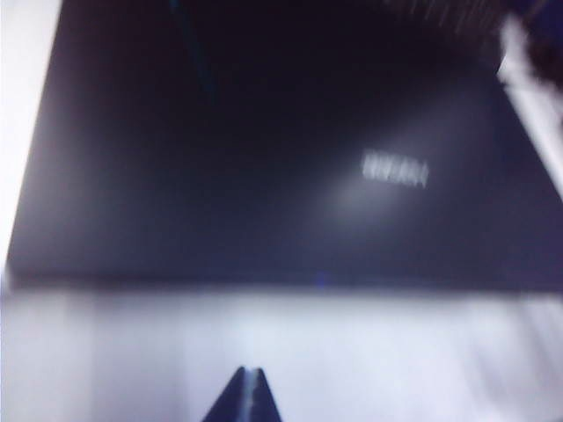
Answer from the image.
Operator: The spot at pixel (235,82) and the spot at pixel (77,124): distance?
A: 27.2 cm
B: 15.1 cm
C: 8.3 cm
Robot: C
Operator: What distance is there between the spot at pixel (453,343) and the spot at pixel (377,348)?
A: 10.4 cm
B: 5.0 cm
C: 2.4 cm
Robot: B
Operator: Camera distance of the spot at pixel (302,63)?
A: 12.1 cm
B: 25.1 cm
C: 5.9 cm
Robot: B
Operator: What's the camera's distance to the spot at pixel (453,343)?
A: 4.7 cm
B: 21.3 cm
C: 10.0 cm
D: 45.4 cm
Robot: B
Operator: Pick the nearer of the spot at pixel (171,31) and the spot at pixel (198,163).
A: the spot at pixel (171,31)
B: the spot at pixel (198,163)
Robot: B
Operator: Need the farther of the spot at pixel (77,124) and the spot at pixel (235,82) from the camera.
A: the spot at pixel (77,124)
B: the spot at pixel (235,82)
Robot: B
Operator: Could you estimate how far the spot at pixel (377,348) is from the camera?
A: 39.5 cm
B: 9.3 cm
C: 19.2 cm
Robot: C
